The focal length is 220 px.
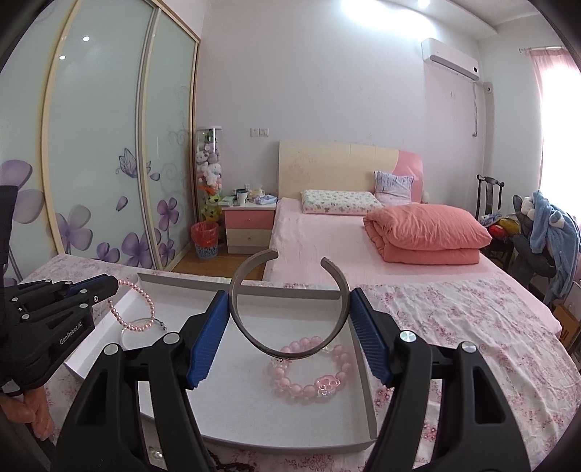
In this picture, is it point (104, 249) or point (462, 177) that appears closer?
point (104, 249)

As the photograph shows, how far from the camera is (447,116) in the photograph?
1815 millimetres

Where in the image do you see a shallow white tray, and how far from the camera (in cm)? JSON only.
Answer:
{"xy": [363, 384], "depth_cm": 16.4}

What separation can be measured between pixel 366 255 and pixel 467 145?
2.263m

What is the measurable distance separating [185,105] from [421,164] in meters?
2.433

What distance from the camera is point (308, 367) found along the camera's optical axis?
0.207 m

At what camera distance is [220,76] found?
1752mm

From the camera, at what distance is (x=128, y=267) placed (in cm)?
37.6

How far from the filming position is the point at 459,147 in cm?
193.7

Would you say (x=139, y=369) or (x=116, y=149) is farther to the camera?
(x=116, y=149)

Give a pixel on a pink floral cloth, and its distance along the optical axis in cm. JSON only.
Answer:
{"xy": [454, 326], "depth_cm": 24.2}

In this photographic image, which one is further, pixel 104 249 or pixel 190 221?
pixel 190 221

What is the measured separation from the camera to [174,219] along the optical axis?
1.787 m

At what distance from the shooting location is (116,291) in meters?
0.161

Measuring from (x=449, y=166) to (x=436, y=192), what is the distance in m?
0.365

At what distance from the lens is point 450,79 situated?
1628 mm

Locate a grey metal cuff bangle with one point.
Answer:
(250, 326)

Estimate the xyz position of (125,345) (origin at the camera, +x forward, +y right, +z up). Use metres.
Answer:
(0.199, -0.206, -0.138)

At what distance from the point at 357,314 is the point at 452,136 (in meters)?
2.841

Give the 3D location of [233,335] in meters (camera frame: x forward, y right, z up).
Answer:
(0.247, -0.069, -0.121)
